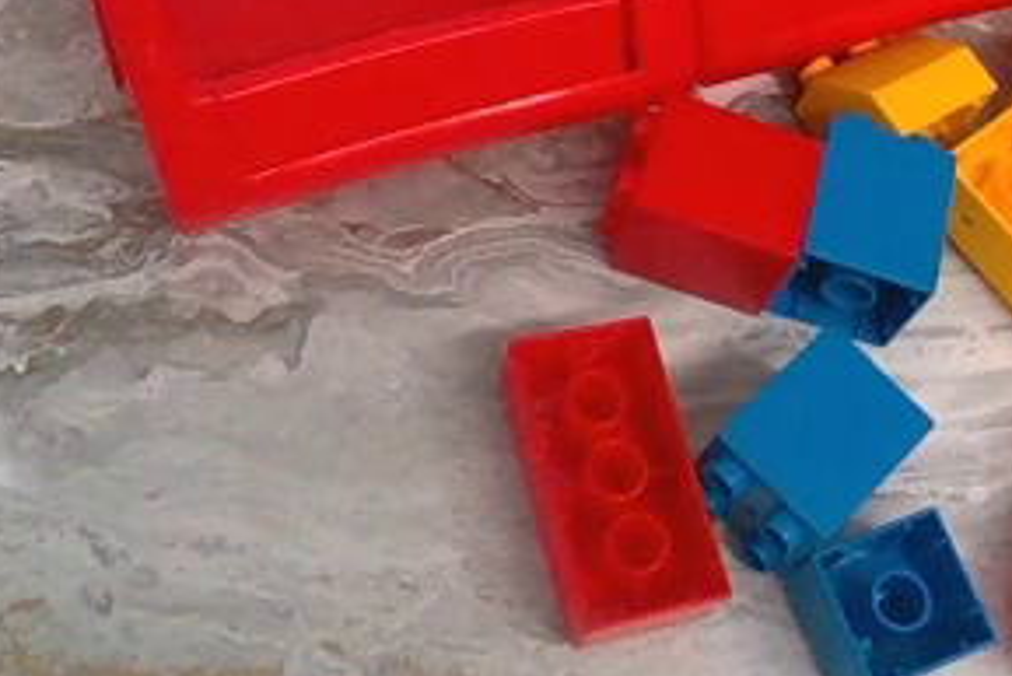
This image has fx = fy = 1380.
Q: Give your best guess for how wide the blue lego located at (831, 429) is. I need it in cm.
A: about 3.0 cm
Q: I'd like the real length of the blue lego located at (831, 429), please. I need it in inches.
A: about 1.9 in
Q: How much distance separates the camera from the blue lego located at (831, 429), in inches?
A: about 11.4 in
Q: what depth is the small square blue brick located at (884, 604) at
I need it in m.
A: about 0.298 m
